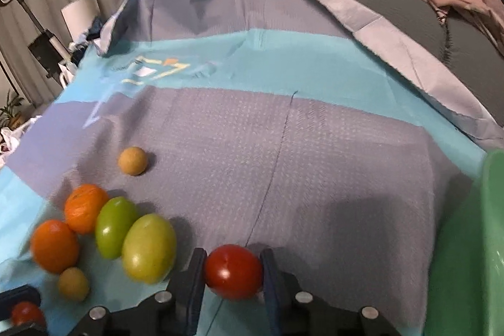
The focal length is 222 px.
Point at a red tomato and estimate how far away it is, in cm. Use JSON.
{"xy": [233, 276], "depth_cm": 9.8}
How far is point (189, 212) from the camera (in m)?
0.159
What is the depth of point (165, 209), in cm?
16.4
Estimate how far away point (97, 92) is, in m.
0.289
